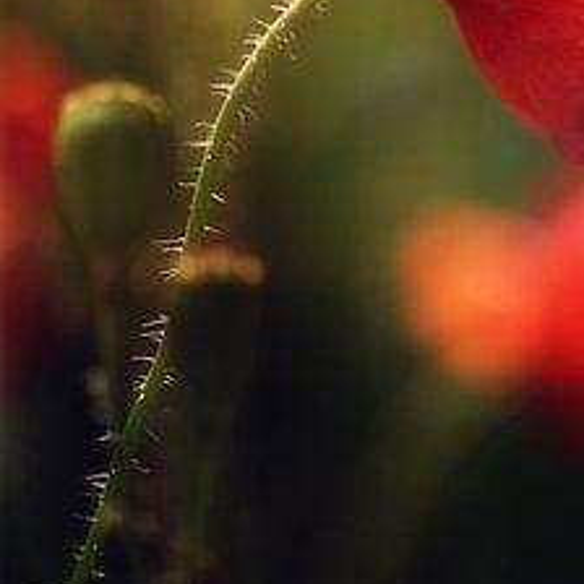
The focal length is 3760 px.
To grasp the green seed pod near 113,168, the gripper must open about 0.01 m.
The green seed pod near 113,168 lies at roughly 0.36 m from the camera.
